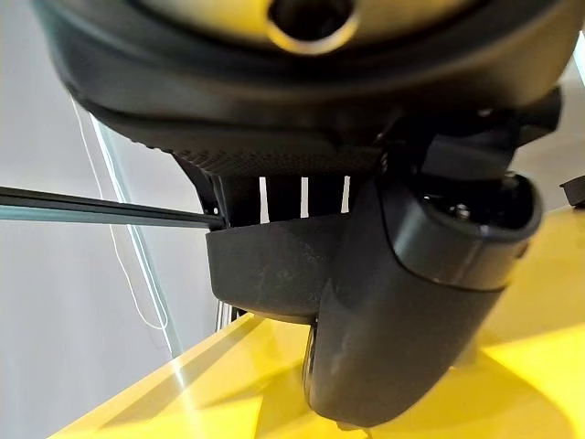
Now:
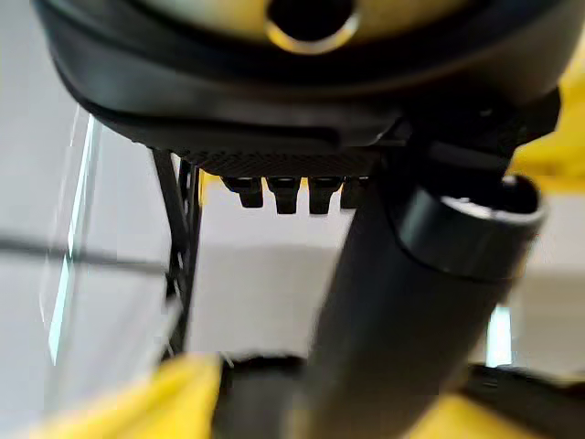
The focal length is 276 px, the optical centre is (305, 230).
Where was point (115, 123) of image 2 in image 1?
on the gripper
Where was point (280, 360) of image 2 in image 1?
moved
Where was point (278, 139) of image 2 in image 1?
on the gripper
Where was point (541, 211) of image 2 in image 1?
on the gripper
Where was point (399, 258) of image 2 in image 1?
on the gripper
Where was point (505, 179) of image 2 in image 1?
on the gripper
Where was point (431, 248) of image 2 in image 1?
on the gripper
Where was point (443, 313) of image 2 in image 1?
on the gripper
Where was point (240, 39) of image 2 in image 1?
on the gripper
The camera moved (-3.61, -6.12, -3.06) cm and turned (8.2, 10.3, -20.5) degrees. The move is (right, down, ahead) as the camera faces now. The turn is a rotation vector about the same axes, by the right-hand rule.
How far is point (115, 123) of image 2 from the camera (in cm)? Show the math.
In image 1: it moves with the camera, so can't triangulate
Depth by eye ≈ 6.1 cm
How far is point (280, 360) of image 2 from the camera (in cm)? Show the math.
In image 1: it moved, so can't triangulate
Depth by eye ≈ 8.8 cm
